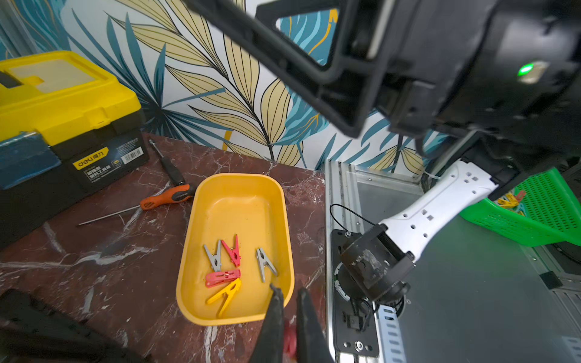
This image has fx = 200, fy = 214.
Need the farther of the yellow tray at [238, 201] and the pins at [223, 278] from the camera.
My answer is the yellow tray.
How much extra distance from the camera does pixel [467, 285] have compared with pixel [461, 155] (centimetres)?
The gap is 7.2 centimeters.
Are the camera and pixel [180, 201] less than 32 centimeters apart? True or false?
false
